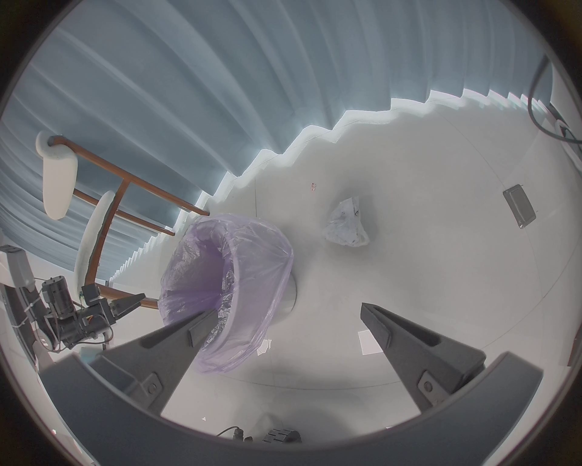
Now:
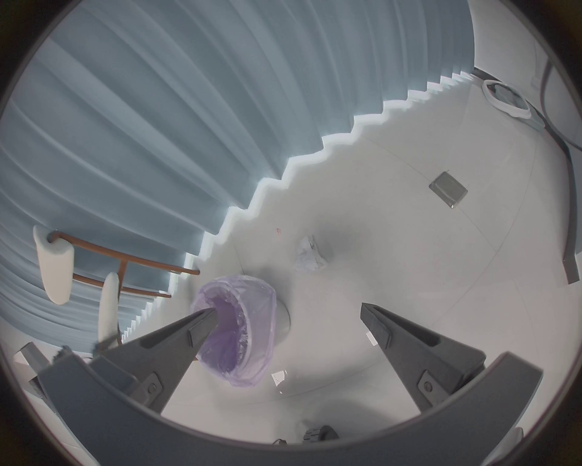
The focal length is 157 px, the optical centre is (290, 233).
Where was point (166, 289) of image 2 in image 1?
[172, 226]
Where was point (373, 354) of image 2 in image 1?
[384, 373]
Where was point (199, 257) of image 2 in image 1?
[213, 197]
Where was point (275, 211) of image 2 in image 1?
[314, 164]
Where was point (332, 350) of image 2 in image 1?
[336, 353]
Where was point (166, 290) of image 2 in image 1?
[172, 227]
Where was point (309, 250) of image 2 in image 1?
[351, 216]
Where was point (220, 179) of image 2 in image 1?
[259, 106]
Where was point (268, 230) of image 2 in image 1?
[300, 183]
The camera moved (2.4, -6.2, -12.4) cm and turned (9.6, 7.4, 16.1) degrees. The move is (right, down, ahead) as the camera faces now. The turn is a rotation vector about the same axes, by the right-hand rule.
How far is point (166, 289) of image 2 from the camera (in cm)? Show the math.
Same point in image 1: (172, 226)
Lens distortion: too large to triangulate
Depth ≈ 83.0 cm
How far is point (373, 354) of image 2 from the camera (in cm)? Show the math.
Same point in image 1: (384, 373)
Lens distortion: too large to triangulate
Depth ≈ 34.0 cm
